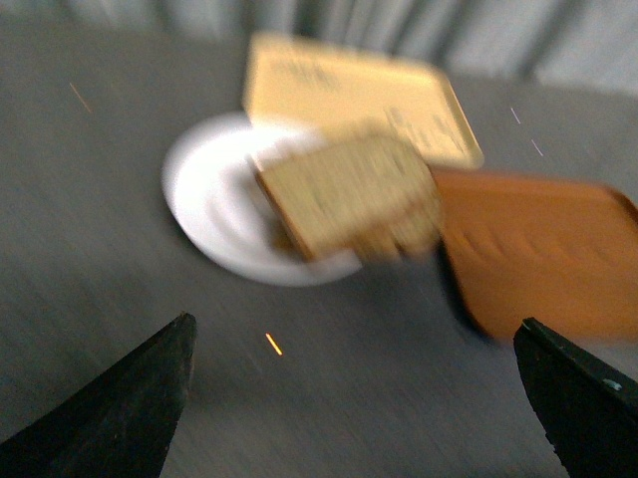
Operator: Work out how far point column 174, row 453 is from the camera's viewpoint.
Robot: 25.6 centimeters
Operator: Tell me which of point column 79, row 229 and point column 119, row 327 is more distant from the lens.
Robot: point column 79, row 229
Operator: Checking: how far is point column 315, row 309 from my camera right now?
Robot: 34.3 centimeters
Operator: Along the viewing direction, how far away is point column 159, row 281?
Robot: 34.2 centimeters
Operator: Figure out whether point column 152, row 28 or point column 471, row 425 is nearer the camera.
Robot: point column 471, row 425
